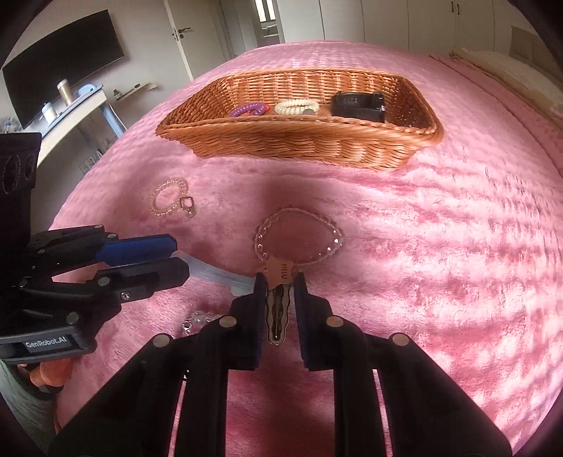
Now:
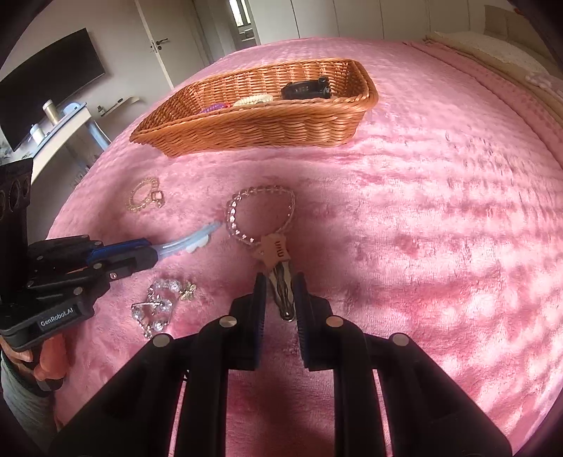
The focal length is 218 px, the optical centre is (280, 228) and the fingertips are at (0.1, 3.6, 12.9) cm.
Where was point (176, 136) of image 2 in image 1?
[214, 136]
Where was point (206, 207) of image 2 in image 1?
[250, 227]
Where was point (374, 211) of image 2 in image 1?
[430, 252]
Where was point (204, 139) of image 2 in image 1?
[245, 144]
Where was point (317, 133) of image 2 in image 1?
[376, 157]
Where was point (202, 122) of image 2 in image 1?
[252, 127]
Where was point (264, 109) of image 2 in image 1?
[329, 126]
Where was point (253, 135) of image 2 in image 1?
[304, 148]
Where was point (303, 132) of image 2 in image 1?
[361, 153]
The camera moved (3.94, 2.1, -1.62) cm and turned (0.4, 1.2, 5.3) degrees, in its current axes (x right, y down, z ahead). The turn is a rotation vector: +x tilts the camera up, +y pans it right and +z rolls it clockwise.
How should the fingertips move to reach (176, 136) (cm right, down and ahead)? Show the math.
In image 1: (214, 136)
Lens distortion: too large to triangulate
Estimated depth: about 20.3 cm
Right of the camera: about -11.5 cm
Down from the camera: about -10.2 cm
From the fingertips = (right, down, depth) - fingertips = (-11.5, -10.2, 20.3) - (0.1, 3.6, 12.9) = (-11.6, -13.8, 7.4) cm
Would closing now pinch that exact spot? no
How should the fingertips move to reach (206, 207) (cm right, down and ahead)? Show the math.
In image 1: (250, 227)
Lens distortion: too large to triangulate
Estimated depth: about 18.5 cm
Right of the camera: about -6.6 cm
Down from the camera: about -1.9 cm
From the fingertips = (right, down, depth) - fingertips = (-6.6, -1.9, 18.5) - (0.1, 3.6, 12.9) = (-6.7, -5.5, 5.6) cm
Would closing now pinch that exact spot? no
